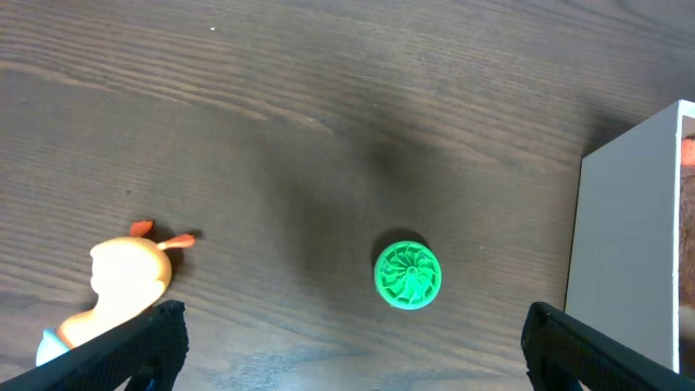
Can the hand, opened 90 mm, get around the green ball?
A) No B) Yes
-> B) Yes
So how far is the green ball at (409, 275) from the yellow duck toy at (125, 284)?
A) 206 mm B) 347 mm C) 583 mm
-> A) 206 mm
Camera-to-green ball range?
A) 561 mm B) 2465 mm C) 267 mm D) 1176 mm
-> C) 267 mm
